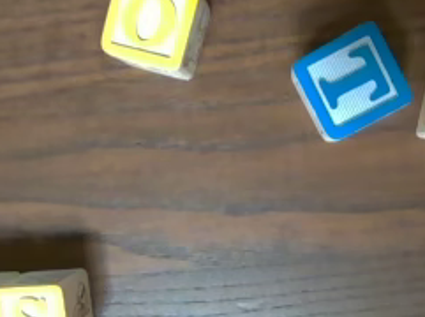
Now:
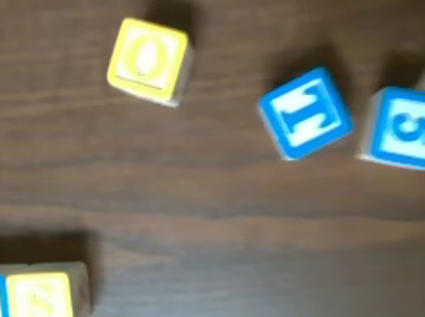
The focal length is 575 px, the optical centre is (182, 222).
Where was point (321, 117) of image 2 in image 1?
[371, 86]
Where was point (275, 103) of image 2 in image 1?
[312, 69]
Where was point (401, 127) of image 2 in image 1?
out of view
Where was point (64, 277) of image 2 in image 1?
[57, 289]
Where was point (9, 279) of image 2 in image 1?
out of view
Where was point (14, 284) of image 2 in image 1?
out of view
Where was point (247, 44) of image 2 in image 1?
out of view
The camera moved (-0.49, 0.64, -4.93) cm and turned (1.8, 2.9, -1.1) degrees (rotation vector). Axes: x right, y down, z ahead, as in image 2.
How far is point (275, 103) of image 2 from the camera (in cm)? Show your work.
Match in image 1: (312, 69)
Lens distortion: small
Corrected for the turn = (312, 69) rotated by (-1.8, -2.9, 1.1) degrees = (284, 92)
Shift in y = 92 − 103 = -11 px
Pixels from centre = 92 − 222 = -130 px
Depth = (focal length × move down − pixels from centre × move ahead) / shift = (575 × 0.64 − (-130) × (-4.93)) / (-11) = (368 − 640.9) / (-11) = -272.9 / (-11) = 24.8 cm
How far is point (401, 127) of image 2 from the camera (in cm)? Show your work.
Match in image 1: out of view, so can't triangulate
Depth by eye ≈ 23.8 cm
